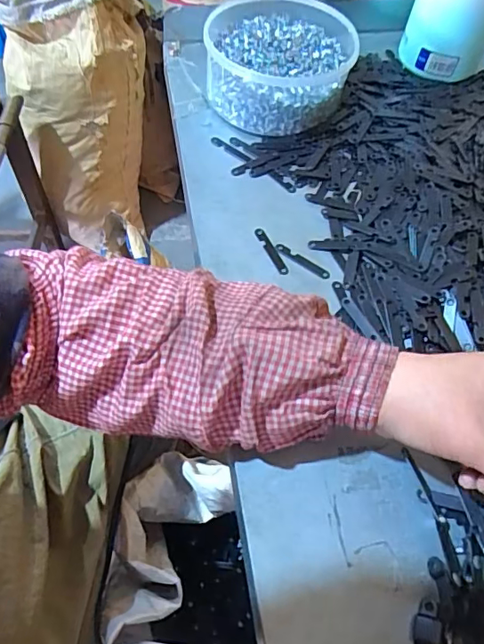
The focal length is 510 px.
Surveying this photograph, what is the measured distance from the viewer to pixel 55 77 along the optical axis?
3.509 ft

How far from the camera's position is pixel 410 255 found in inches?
17.03

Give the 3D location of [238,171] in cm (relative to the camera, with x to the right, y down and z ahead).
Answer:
(-0.4, -14.5, 49.4)

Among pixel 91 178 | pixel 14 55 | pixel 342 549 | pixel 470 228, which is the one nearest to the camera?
pixel 342 549

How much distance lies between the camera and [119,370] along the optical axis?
0.32 metres

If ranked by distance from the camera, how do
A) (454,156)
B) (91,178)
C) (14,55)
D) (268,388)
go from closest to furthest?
(268,388) < (454,156) < (14,55) < (91,178)

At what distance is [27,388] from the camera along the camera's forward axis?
1.055 feet

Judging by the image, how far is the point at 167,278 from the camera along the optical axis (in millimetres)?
341

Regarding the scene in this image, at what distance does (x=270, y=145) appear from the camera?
0.52 meters

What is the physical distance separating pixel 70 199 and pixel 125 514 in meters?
0.86

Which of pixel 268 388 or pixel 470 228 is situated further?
pixel 470 228

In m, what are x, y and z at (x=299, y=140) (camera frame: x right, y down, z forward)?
(0.056, -0.179, 0.513)

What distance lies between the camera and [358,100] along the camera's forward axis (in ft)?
1.83

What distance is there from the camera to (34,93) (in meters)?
1.08

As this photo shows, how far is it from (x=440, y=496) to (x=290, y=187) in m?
0.29

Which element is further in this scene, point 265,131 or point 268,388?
point 265,131

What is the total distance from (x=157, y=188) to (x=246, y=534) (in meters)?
1.38

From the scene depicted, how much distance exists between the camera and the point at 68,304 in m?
0.32

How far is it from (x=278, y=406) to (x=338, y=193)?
25.5 centimetres

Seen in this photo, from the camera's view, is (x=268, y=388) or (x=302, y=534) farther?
(x=302, y=534)

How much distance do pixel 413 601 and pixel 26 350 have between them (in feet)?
0.90

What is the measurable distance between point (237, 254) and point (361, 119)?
0.727 feet

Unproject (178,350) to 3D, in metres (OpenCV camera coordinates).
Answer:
(-0.040, 0.017, 0.317)
